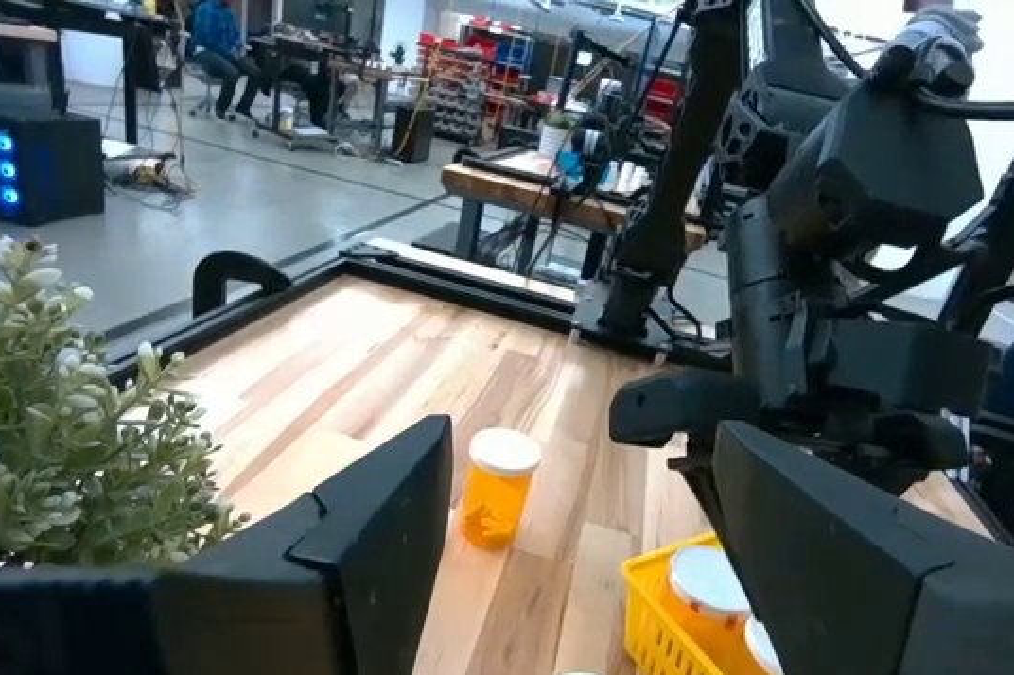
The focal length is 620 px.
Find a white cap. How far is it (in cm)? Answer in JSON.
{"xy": [506, 452], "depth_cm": 38.2}
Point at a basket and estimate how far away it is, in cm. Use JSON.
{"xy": [653, 641], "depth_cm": 31.7}
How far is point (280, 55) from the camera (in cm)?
466.2
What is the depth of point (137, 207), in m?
3.367
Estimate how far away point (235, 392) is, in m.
0.496
